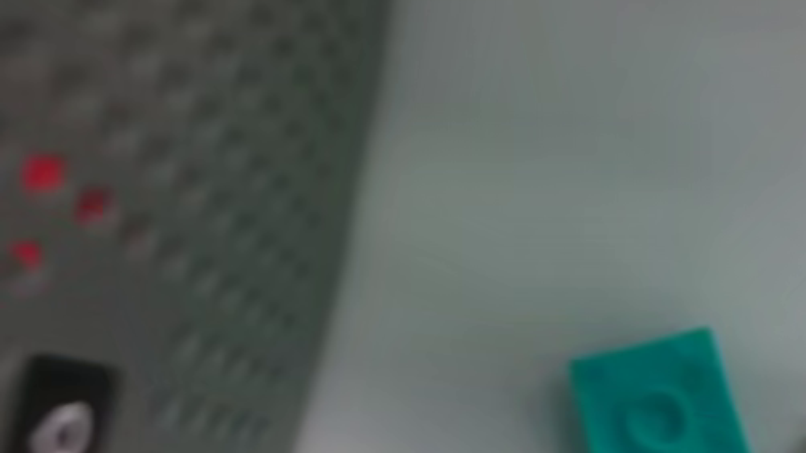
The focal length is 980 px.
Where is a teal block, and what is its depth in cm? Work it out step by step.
Position in the image: (665, 436)
Edge pixels: (586, 437), (731, 401)
Apparent size = sqrt((731 - 586)^2 + (437 - 401)^2) = 149 px
Physical size: about 3.1 cm
Depth = focal length * physical size / apparent size = 980 * 3.1 / 149 = 20.4 cm
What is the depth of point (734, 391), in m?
0.212
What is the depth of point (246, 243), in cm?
15.8
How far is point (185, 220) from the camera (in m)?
0.137
